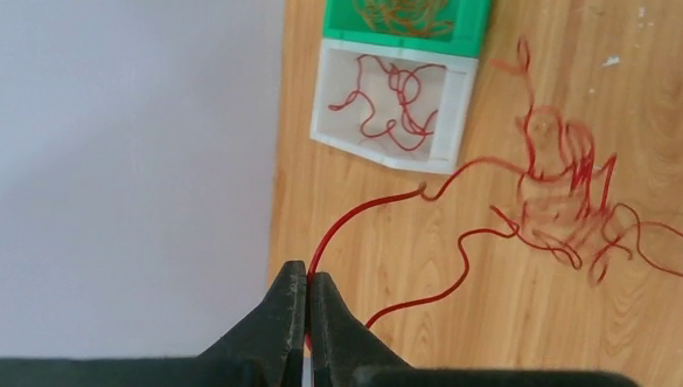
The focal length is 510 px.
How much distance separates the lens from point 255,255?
0.85m

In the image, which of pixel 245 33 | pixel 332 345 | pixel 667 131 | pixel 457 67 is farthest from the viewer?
pixel 245 33

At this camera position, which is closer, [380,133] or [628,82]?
[628,82]

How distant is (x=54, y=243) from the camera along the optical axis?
61.7cm

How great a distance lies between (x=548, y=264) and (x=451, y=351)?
0.17 metres

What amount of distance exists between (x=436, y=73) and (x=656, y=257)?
0.28 metres

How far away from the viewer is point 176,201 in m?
0.72

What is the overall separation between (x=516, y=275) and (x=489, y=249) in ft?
0.13

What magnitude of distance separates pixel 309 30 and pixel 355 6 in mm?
152

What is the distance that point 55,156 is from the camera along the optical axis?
596 millimetres

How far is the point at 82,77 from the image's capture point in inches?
23.54

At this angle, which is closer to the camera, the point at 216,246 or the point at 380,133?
the point at 380,133

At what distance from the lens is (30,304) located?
2.012ft

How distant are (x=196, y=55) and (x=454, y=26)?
1.187 feet

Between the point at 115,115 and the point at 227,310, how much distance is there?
1.214ft

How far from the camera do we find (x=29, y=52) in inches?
21.77

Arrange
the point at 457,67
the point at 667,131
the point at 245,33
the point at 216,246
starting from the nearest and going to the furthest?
the point at 667,131 < the point at 457,67 < the point at 245,33 < the point at 216,246

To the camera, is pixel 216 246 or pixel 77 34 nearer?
pixel 77 34

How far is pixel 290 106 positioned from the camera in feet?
2.56

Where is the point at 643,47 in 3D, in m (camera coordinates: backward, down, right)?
(-0.435, -0.120, 0.250)

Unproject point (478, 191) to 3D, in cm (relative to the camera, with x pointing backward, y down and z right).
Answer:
(-55.9, -0.2, 14.8)

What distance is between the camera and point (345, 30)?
0.59 m

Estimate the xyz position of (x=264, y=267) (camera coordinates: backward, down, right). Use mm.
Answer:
(-866, 128, -134)
